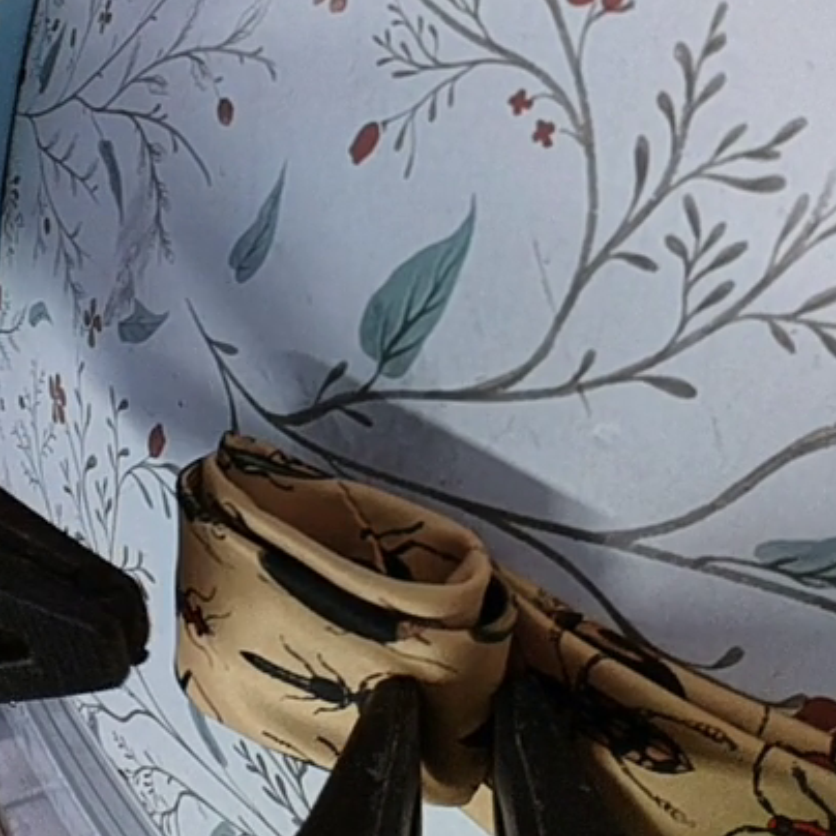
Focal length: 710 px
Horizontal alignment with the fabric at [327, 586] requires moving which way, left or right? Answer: Left
